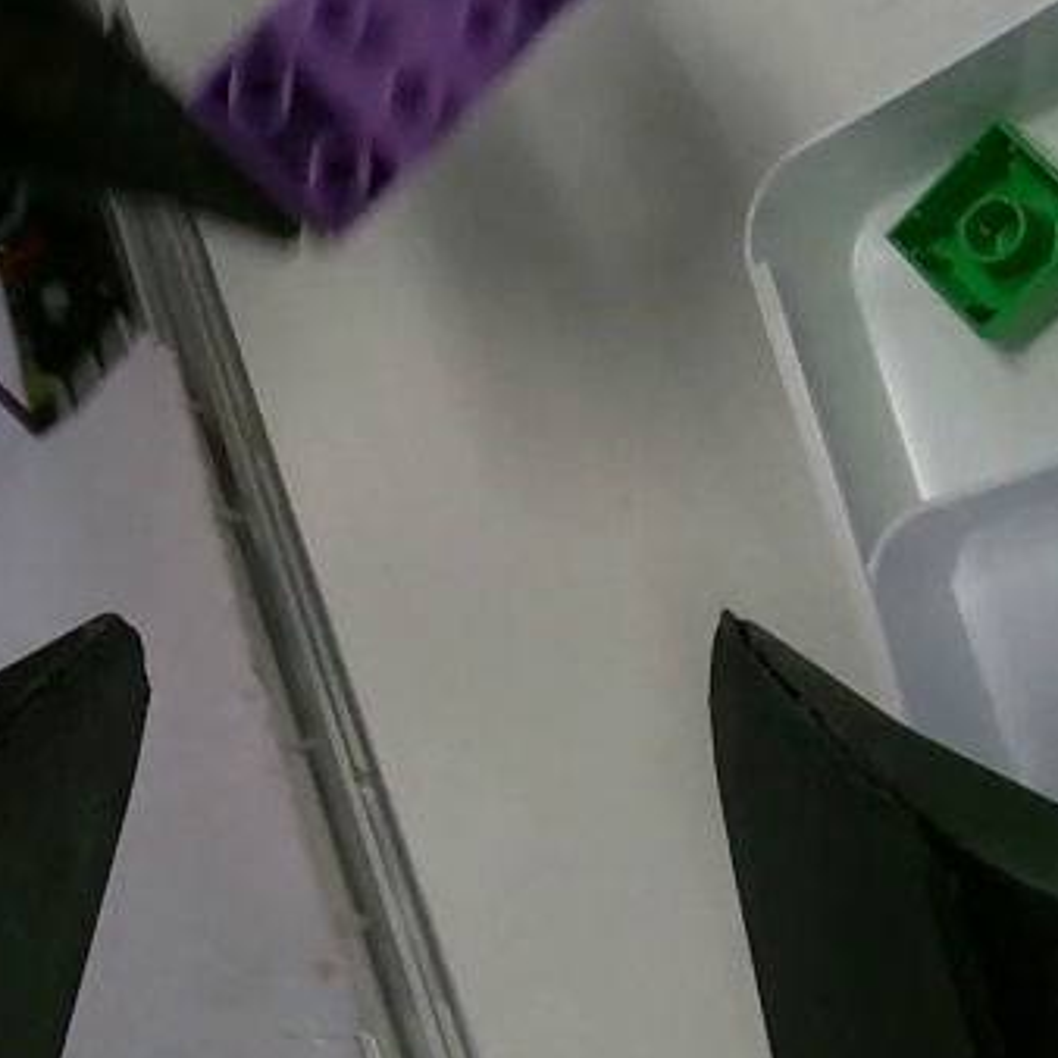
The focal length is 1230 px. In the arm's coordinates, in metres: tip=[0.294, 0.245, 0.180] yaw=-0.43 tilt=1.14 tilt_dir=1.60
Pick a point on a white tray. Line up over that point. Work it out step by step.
White tray: at (1053, 536)
Going straight down, the gripper lands at: (904, 625)
Offset right in the image ≈ 0.019 m
Offset up in the image ≈ 0.018 m
Image right, in the arm's axes = (cos(yaw), sin(yaw)) = (cos(-0.43), sin(-0.43)) = (0.909, -0.417)
Image up, in the arm's axes = (-sin(yaw), cos(yaw)) = (0.417, 0.909)
Move = offset right · image right + offset up · image up = 0.019 · (0.909, -0.417) + 0.018 · (0.417, 0.909) = (0.025, 0.008) m
Target = tip + move = (0.294, 0.245) + (0.025, 0.008) = (0.319, 0.253) m
Distance to move = √(0.025² + 0.008²) = 0.026 m
Already lined up (within 0.02 m)? 0.026 ≥ 0.02, so no
